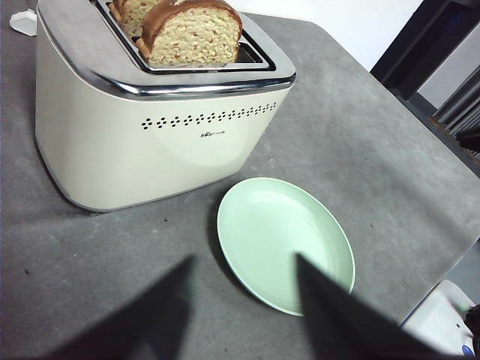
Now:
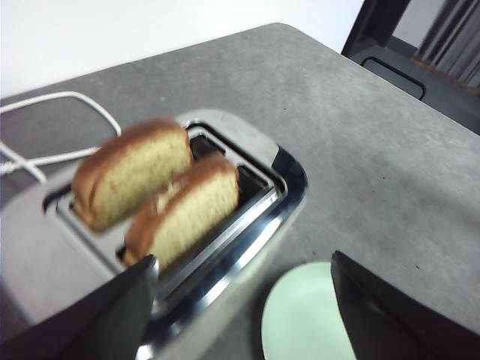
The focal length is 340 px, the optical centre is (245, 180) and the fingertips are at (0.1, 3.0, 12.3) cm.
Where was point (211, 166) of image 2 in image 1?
[223, 3]
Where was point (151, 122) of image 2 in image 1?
out of view
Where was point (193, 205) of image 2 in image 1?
[201, 22]
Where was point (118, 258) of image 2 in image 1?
[132, 41]
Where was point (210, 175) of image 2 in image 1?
[220, 7]
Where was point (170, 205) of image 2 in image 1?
[184, 5]
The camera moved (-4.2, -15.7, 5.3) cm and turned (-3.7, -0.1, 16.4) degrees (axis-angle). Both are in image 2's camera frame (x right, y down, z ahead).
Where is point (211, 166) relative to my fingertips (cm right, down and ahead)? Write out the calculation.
In image 1: (223, 3)
Lens distortion: small
Without the rotation = (223, 3) rotated by (3.7, 0.1, -16.4) degrees = (169, -12)
Parallax in y = -12 - 166 = -178 px
Pixels from centre = -12 - 180 = -192 px
Depth = (focal length × move down - pixels from centre × move ahead) / parallax = (340 × (-15.7) - (-192) × 5.3) / (-178) = (-5338 - (-1017.6)) / (-178) = -4320.4 / (-178) = 24.3 cm
Right of the camera = (x - centre x) × depth / focal length = (211 - 245) × 24.3 / 340 = -2.4 cm
Down from the camera = (y - centre y) × depth / focal length = (166 - 180) × 24.3 / 340 = -1.0 cm
From the fingertips = (right, down, depth) - fingertips = (-2.4, -1.0, 24.3) - (0.1, 3.0, 12.3) = (-2.5, -4.0, 12.0) cm
Is that point where the fingertips would close? no
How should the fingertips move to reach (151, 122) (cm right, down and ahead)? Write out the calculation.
In image 1: out of view, so can't triangulate
Estimated depth ≈ 26.6 cm
Right of the camera = (x - centre x) × depth / focal length = (151 - 245) × 26.6 / 340 = -7.4 cm
Down from the camera = (y - centre y) × depth / focal length = (122 - 180) × 26.6 / 340 = -4.5 cm
From the fingertips = (right, down, depth) - fingertips = (-7.4, -4.5, 26.6) - (0.1, 3.0, 12.3) = (-7.5, -7.5, 14.3) cm
Is that point where the fingertips would close? no
